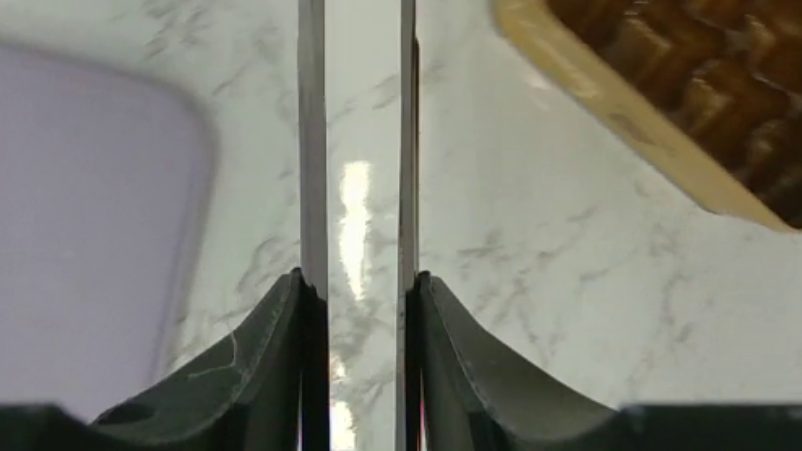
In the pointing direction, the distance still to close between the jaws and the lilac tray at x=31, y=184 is 4 in.
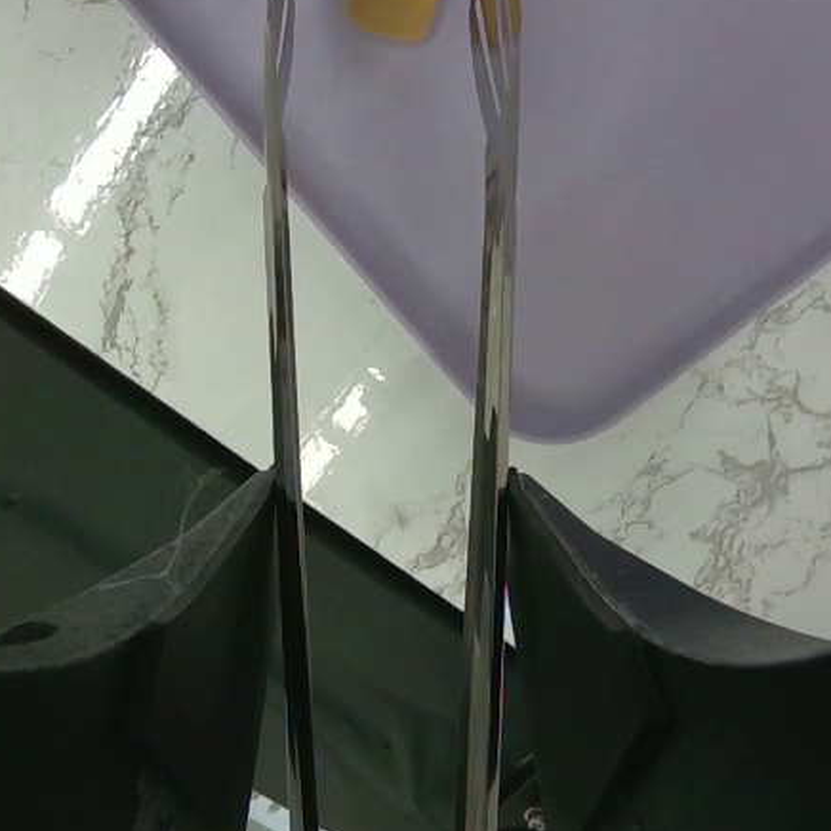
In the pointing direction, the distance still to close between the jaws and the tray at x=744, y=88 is 6 in.
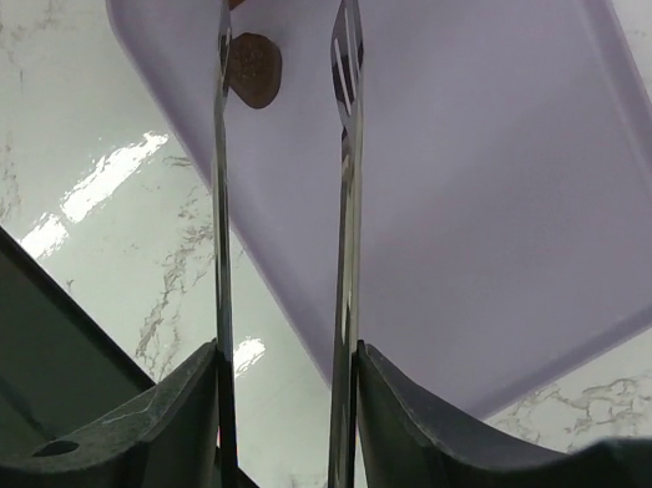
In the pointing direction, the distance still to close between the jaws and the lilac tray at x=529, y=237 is 5 in.
